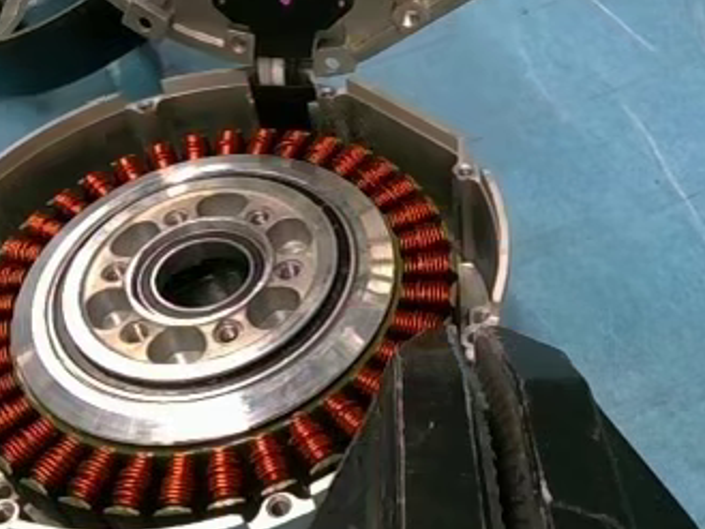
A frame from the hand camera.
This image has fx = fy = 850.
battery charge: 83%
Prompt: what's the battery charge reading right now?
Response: 83%

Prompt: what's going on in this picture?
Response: an opened-up motor with a ring of copper coils around a shiny metal hub sits on a blue surface, with a black gripper finger in front of it.

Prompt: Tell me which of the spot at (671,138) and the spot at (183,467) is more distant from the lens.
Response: spot at (671,138)

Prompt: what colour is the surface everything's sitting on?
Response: blue, with a few pale scratches

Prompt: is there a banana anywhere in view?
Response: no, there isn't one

